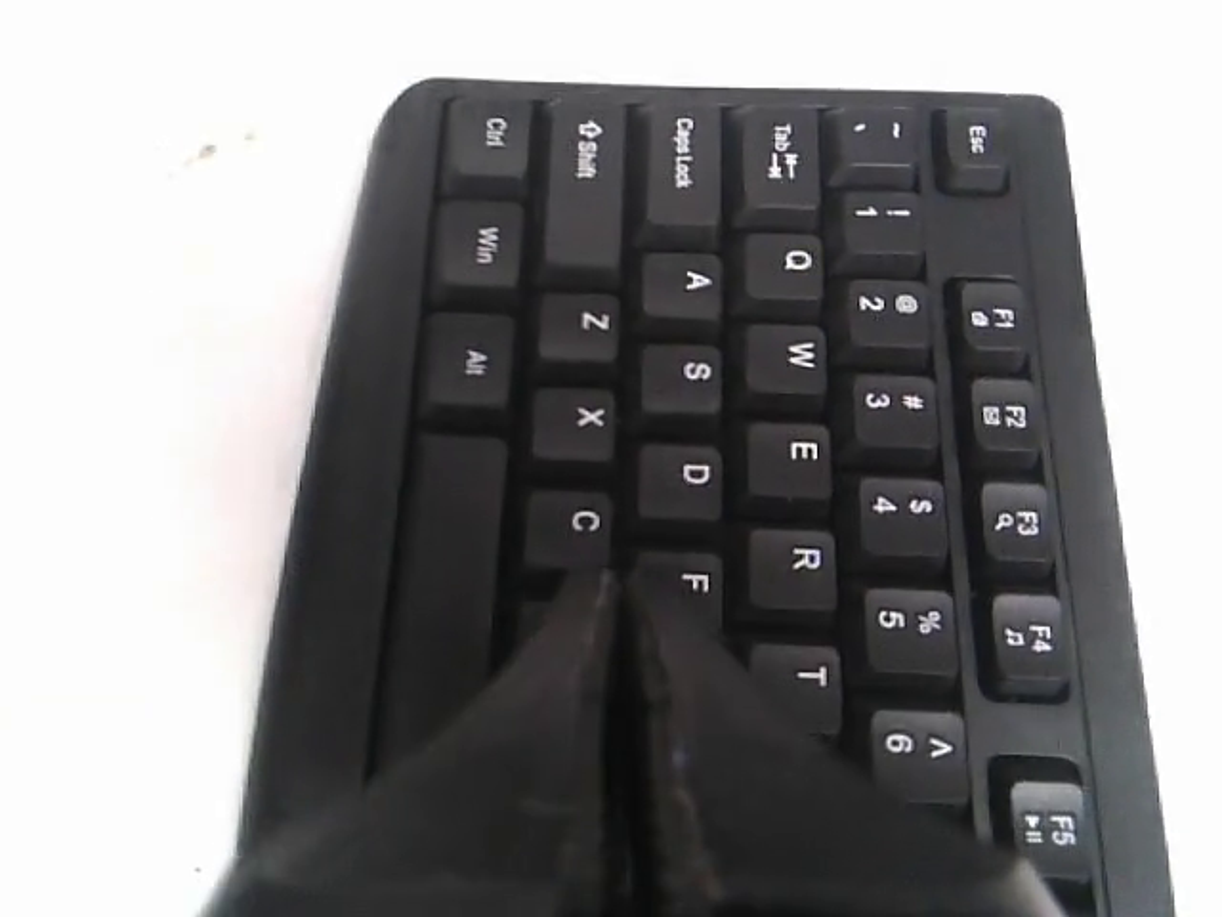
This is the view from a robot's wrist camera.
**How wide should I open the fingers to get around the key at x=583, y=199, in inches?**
0.6 in.

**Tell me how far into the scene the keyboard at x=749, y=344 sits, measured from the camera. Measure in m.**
0.172 m.

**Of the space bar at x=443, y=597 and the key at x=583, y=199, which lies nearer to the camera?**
The space bar.

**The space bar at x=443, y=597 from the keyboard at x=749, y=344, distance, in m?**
0.070 m.

